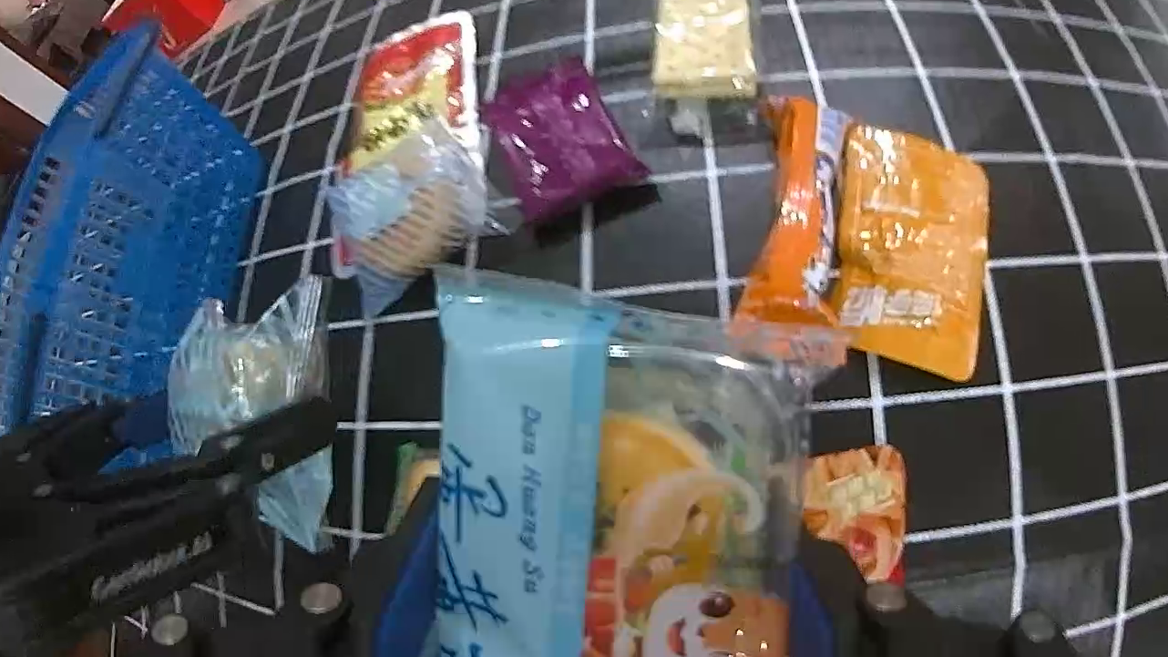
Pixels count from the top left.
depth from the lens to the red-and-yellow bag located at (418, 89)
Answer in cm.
Somewhere near 25.2 cm.
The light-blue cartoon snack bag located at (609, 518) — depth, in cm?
I'd estimate 9.1 cm.
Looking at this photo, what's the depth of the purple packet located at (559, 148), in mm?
Approximately 223 mm.
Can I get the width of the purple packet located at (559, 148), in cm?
I'd say 4.8 cm.
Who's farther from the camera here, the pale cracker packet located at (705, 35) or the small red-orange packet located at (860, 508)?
The pale cracker packet, by depth.
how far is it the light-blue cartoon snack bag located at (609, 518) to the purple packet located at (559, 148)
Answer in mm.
Roughly 173 mm.
